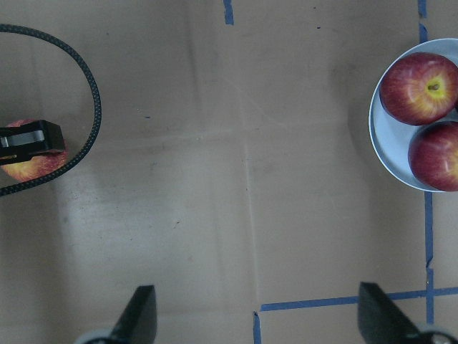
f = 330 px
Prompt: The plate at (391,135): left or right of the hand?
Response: right

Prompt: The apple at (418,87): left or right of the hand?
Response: right

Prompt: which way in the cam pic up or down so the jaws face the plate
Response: up

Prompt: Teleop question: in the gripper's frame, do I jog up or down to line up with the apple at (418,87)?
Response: up

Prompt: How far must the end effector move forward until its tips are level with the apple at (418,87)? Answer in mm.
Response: roughly 199 mm

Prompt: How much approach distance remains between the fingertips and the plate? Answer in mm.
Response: roughly 263 mm

